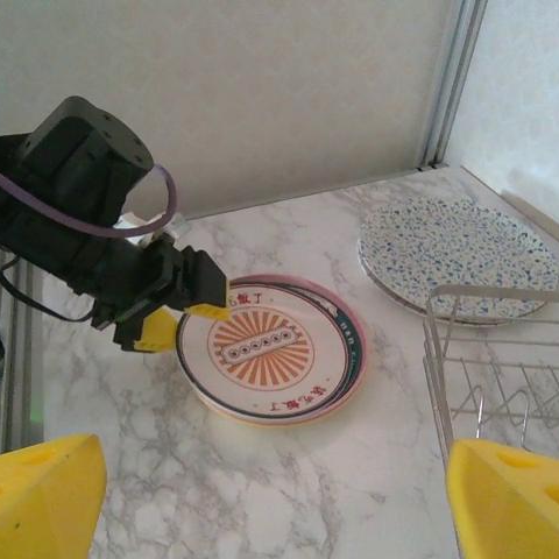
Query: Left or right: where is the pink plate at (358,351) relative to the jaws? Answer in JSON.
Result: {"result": "right"}
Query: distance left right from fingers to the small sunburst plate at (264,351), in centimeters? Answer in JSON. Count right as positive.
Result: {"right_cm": -1.3}
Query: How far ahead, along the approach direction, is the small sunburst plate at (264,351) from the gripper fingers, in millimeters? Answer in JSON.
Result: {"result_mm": 341}
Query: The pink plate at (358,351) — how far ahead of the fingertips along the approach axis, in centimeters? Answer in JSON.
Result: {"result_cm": 33.5}
